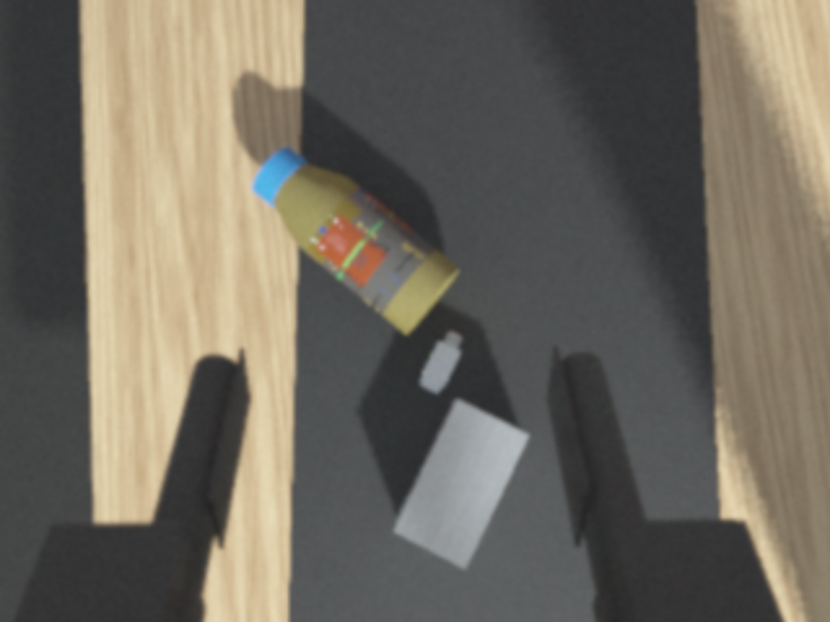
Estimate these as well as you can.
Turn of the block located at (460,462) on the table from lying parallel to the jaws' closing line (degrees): 63
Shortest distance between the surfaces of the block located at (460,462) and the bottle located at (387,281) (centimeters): 4
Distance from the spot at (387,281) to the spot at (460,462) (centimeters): 9
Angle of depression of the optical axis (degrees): 85
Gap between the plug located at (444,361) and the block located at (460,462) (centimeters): 1
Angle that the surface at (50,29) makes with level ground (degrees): 0
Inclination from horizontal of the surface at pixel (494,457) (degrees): 0
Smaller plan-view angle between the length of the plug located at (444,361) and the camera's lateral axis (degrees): 63
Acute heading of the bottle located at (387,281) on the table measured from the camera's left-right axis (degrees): 40
